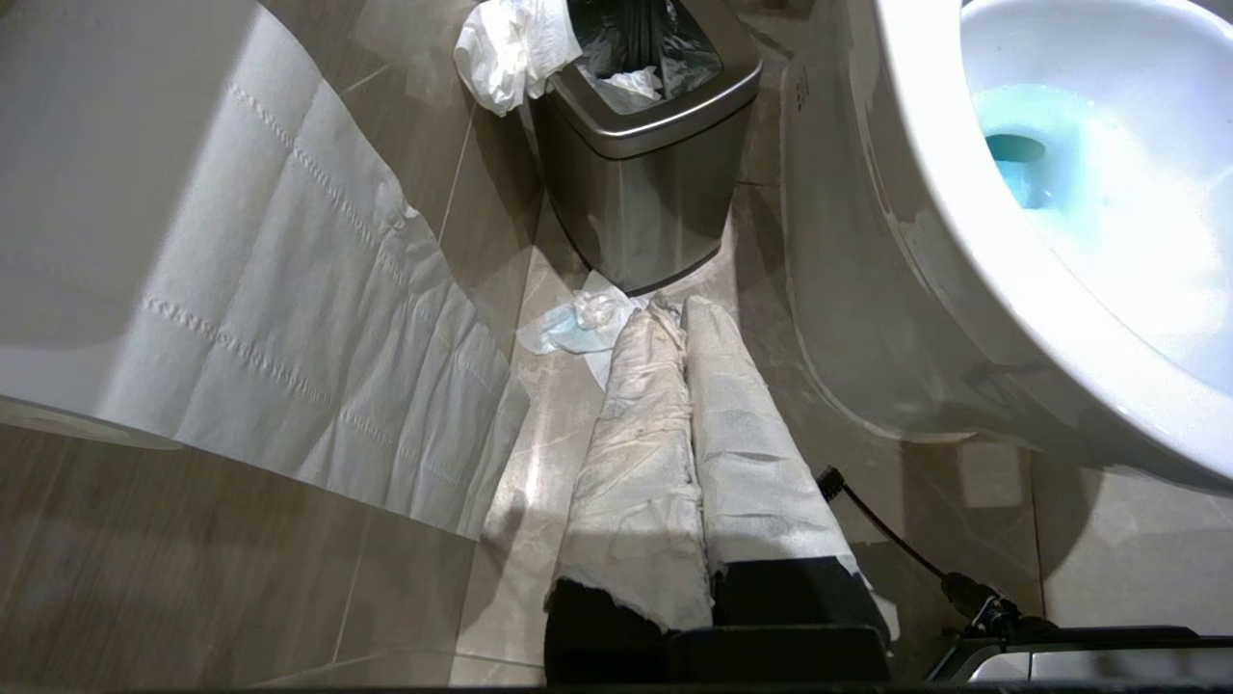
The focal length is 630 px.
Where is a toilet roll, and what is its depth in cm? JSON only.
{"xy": [242, 321], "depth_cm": 15.1}
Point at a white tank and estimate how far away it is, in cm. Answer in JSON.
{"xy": [1012, 306], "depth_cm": 33.0}
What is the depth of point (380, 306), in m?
0.22
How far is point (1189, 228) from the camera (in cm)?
49.3
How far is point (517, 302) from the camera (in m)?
0.81
